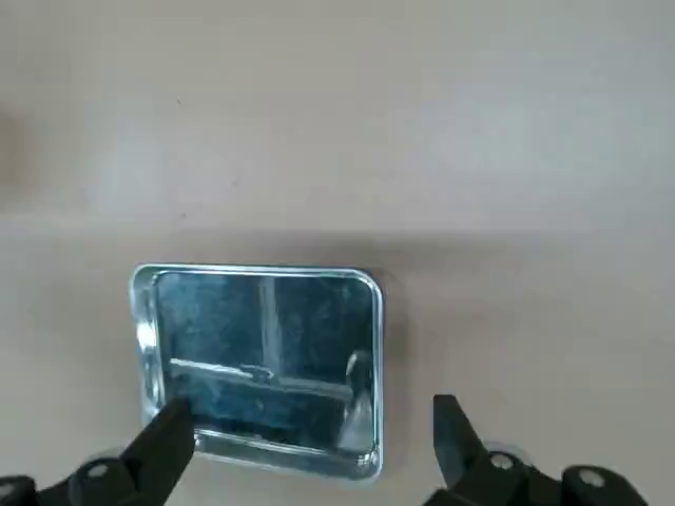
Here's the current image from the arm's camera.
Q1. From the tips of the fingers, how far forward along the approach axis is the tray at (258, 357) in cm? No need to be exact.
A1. 25 cm

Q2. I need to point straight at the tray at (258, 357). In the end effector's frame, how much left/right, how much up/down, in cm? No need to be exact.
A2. Left 7 cm / down 8 cm

